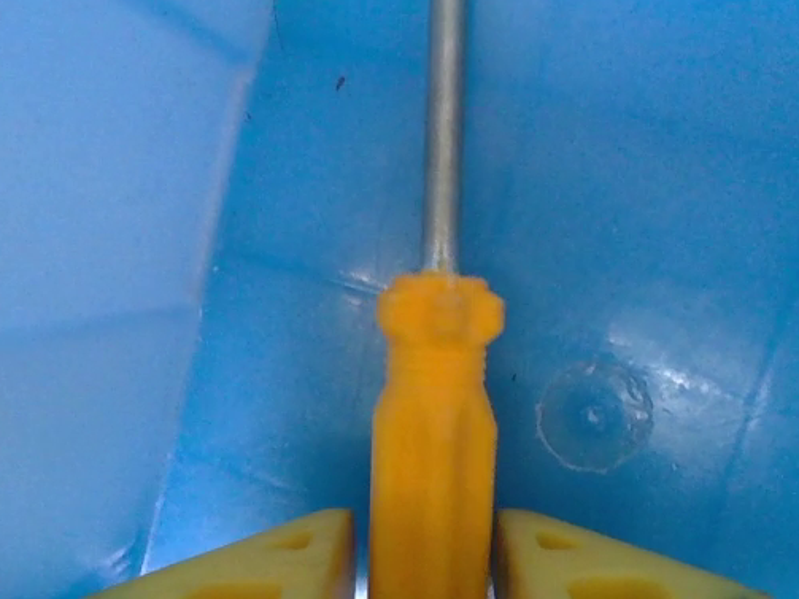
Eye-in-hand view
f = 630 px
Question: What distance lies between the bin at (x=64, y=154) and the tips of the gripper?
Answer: approximately 0.069 meters

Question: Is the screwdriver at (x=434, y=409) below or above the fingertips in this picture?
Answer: above

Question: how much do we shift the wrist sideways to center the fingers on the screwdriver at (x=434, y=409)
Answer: 0.001 meters right

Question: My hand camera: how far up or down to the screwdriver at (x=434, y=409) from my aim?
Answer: 0.027 meters up

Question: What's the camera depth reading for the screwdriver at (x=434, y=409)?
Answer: approximately 0.077 meters

